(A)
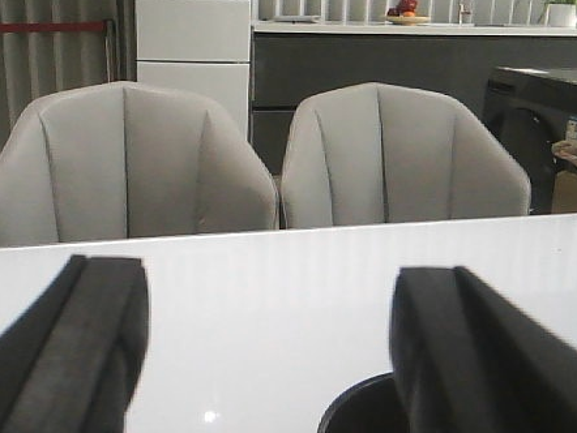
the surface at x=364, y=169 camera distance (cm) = 125
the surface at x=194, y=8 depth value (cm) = 306
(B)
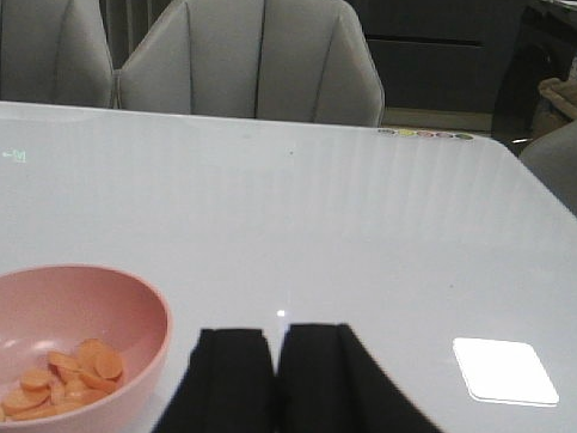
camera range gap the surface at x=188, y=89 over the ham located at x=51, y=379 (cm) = 76
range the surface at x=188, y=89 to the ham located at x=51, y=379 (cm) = 84
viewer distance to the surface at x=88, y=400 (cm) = 33
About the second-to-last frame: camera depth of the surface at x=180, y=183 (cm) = 114
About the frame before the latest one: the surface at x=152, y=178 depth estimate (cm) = 115
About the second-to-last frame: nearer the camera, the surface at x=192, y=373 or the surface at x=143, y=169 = surface at x=192, y=373
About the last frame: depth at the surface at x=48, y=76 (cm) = 109
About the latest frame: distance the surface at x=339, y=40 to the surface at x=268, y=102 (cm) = 18
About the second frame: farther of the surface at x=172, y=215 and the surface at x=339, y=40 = surface at x=339, y=40
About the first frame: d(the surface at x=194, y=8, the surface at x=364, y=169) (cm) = 212
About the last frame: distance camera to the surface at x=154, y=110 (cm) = 106
